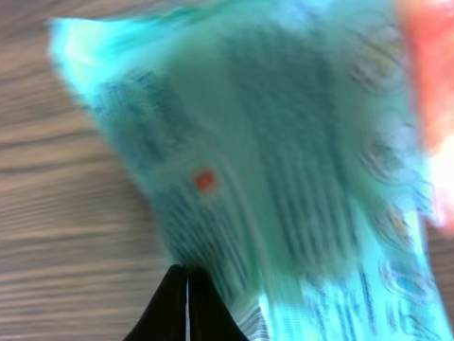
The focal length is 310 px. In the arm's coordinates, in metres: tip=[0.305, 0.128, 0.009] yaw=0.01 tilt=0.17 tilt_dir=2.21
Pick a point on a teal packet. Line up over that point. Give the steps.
Teal packet: at (243, 95)
Where the gripper would land: (195, 255)
Error right in the image ≈ 0.014 m
Error up in the image ≈ 0.056 m
Image right, in the arm's axes = (cos(yaw), sin(yaw)) = (cos(0.01), sin(0.01)) = (1.000, 0.010)
Image up, in the arm's axes = (-sin(yaw), cos(yaw)) = (-0.010, 1.000)
Move = error right * image right + error up * image up = 0.014 * (1.000, 0.010) + 0.056 * (-0.010, 1.000) = (0.013, 0.056) m
Target = tip + move = (0.305, 0.128) + (0.013, 0.056) = (0.318, 0.184) m
Length of the move = sqrt(0.013^2 + 0.056^2) = 0.057 m
Lined up before the move (within 0.02 m)? 0.057 >= 0.02, so no
